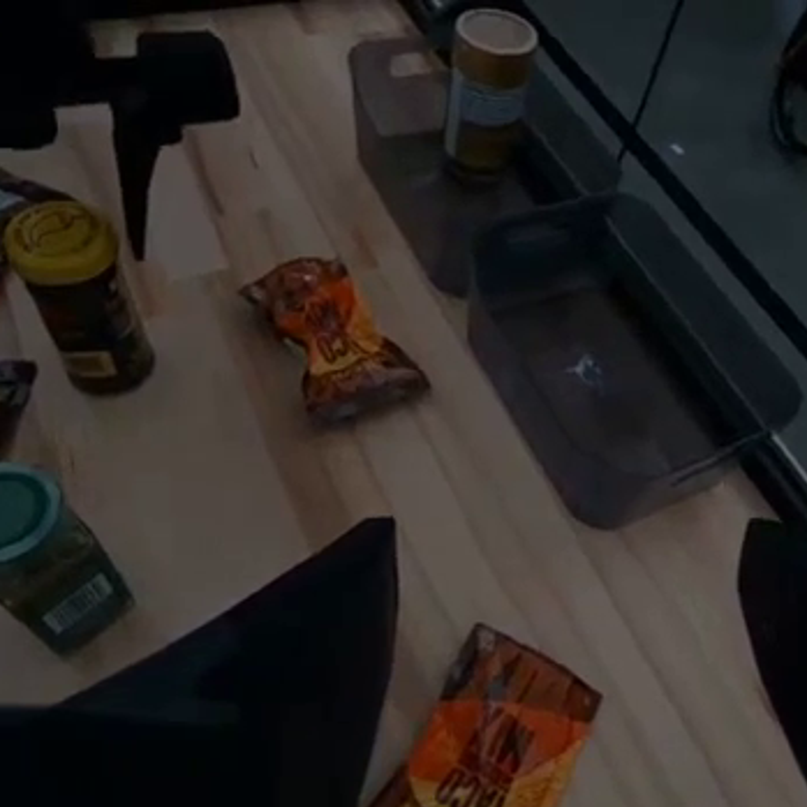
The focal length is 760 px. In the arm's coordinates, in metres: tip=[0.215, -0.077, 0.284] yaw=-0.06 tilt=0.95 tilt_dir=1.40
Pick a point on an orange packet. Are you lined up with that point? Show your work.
Orange packet: at (484, 775)
Where the gripper would land if lowered vertically: (435, 804)
Offset right in the picture ~ 0.022 m
Offset up in the picture ~ 0.013 m
Picture right, in the arm's axes = (cos(yaw), sin(yaw)) = (cos(-0.06), sin(-0.06)) = (0.998, -0.060)
Picture up, in the arm's axes = (-sin(yaw), cos(yaw)) = (0.060, 0.998)
Move = offset right * picture right + offset up * picture up = 0.022 * (0.998, -0.060) + 0.013 * (0.060, 0.998) = (0.023, 0.012) m
New position = tip + move = (0.215, -0.077) + (0.023, 0.012) = (0.238, -0.065) m
Distance to move = sqrt(0.023**2 + 0.012**2) = 0.026 m
Lined up (within 0.02 m)? 0.026 >= 0.02, so no
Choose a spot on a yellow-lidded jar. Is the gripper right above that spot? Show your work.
Yellow-lidded jar: at (56, 234)
Where the gripper would land if lowered vertically: (435, 804)
Offset right in the picture ~ -0.206 m
Offset up in the picture ~ 0.233 m
Picture right, in the arm's axes = (cos(yaw), sin(yaw)) = (cos(-0.06), sin(-0.06)) = (0.998, -0.060)
Picture up, in the arm's axes = (-sin(yaw), cos(yaw)) = (0.060, 0.998)
Move = offset right * picture right + offset up * picture up = -0.206 * (0.998, -0.060) + 0.233 * (0.060, 0.998) = (-0.192, 0.245) m
New position = tip + move = (0.215, -0.077) + (-0.192, 0.245) = (0.023, 0.168) m
Distance to move = sqrt((-0.192)**2 + 0.245**2) = 0.311 m
Lined up (within 0.02 m)? 0.311 >= 0.02, so no
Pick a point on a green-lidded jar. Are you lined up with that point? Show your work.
Green-lidded jar: at (10, 532)
Where the gripper would land if lowered vertically: (435, 804)
Offset right in the picture ~ -0.173 m
Offset up in the picture ~ 0.077 m
Picture right, in the arm's axes = (cos(yaw), sin(yaw)) = (cos(-0.06), sin(-0.06)) = (0.998, -0.060)
Picture up, in the arm's axes = (-sin(yaw), cos(yaw)) = (0.060, 0.998)
Move = offset right * picture right + offset up * picture up = -0.173 * (0.998, -0.060) + 0.077 * (0.060, 0.998) = (-0.168, 0.087) m
New position = tip + move = (0.215, -0.077) + (-0.168, 0.087) = (0.047, 0.010) m
Distance to move = sqrt((-0.168)**2 + 0.087**2) = 0.189 m
Lined up (within 0.02 m)? 0.189 >= 0.02, so no
